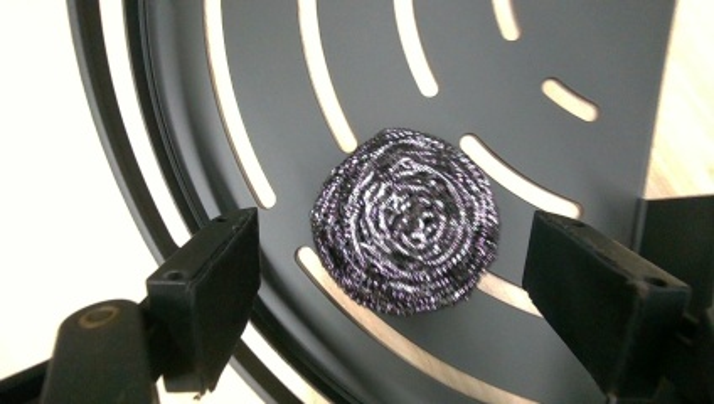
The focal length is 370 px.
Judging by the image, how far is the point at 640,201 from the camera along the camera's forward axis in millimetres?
146

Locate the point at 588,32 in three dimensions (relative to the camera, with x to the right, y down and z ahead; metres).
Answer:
(0.095, -0.069, 0.149)

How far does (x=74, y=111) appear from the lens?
0.518 feet

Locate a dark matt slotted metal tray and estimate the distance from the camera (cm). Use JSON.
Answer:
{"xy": [591, 51], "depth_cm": 14.9}

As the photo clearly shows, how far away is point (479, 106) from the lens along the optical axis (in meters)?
0.151

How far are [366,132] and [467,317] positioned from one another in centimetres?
8.6

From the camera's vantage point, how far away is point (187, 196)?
0.150 metres

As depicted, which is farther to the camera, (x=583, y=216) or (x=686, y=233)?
(x=583, y=216)

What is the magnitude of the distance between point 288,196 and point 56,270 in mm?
106

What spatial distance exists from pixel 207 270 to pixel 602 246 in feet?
0.260

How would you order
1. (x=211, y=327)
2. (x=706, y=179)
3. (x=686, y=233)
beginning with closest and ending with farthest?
(x=211, y=327)
(x=686, y=233)
(x=706, y=179)

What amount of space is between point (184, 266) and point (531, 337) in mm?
137

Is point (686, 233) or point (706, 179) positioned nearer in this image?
point (686, 233)

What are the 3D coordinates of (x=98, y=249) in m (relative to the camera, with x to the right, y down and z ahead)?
(-0.111, 0.021, 0.156)

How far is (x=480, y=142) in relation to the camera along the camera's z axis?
150mm

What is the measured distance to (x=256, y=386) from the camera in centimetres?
14.5

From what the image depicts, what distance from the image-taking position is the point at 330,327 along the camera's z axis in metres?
0.150

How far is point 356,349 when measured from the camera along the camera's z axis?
0.149 metres
